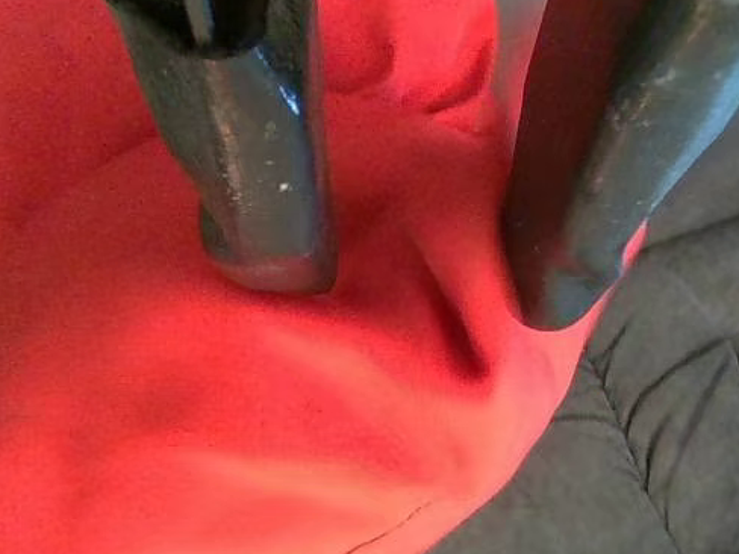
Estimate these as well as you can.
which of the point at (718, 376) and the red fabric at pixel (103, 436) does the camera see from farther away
the point at (718, 376)
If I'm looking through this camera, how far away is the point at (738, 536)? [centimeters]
56.3 centimeters
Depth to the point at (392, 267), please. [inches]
3.7 inches
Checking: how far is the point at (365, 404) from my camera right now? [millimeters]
90 millimeters
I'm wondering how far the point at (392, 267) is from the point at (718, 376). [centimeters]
64.2 centimeters
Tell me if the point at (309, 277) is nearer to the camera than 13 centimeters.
yes
